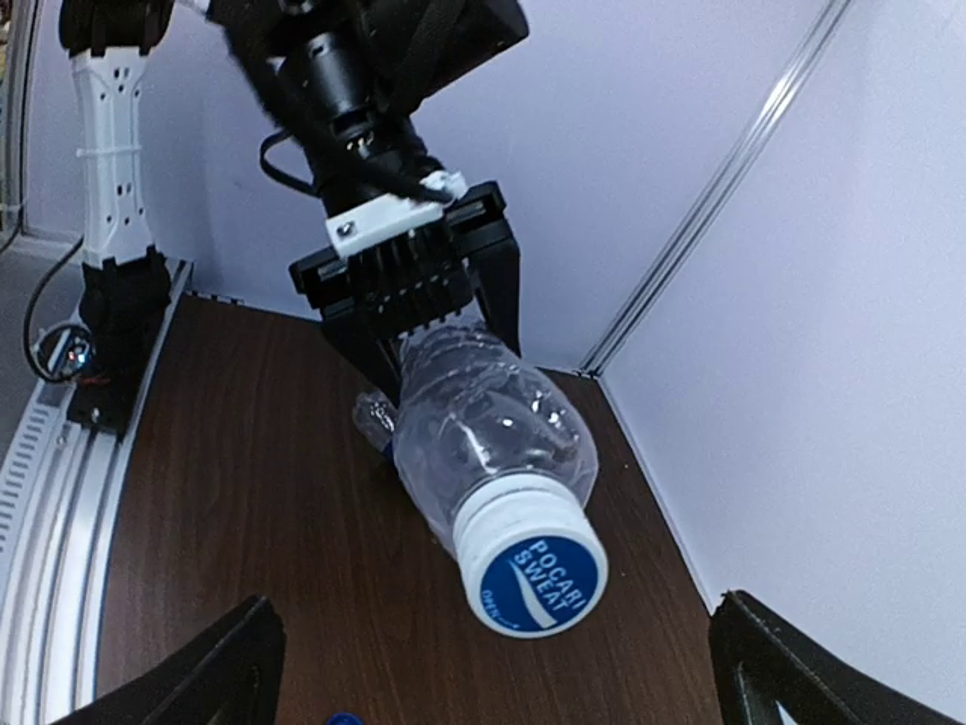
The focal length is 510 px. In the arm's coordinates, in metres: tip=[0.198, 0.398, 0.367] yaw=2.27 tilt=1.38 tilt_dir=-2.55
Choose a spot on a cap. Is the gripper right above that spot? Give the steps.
Cap: at (532, 558)
Where the gripper would land: (498, 634)
Error right in the image ≈ 0.000 m
Error up in the image ≈ 0.011 m
Image right, in the arm's axes = (cos(yaw), sin(yaw)) = (cos(2.27), sin(2.27)) = (-0.644, 0.765)
Image up, in the arm's axes = (-sin(yaw), cos(yaw)) = (-0.765, -0.644)
Move = error right * image right + error up * image up = 0.000 * (-0.644, 0.765) + 0.011 * (-0.765, -0.644) = (-0.008, -0.007) m
Goal = tip + move = (0.198, 0.398) + (-0.008, -0.007) = (0.190, 0.391) m
Length of the move = sqrt((-0.008)^2 + (-0.007)^2) = 0.011 m
Lined up (within 0.02 m)? 0.011 < 0.02, so yes
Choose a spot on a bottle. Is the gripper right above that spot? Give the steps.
Bottle: at (494, 446)
Where the gripper would land: (498, 634)
Error right in the image ≈ -0.003 m
Error up in the image ≈ 0.047 m
Image right, in the arm's axes = (cos(yaw), sin(yaw)) = (cos(2.27), sin(2.27)) = (-0.644, 0.765)
Image up, in the arm's axes = (-sin(yaw), cos(yaw)) = (-0.765, -0.644)
Move = error right * image right + error up * image up = -0.003 * (-0.644, 0.765) + 0.047 * (-0.765, -0.644) = (-0.034, -0.033) m
Goal = tip + move = (0.198, 0.398) + (-0.034, -0.033) = (0.164, 0.365) m
Length of the move = sqrt((-0.034)^2 + (-0.033)^2) = 0.047 m
Lined up (within 0.02 m)? 0.047 >= 0.02, so no
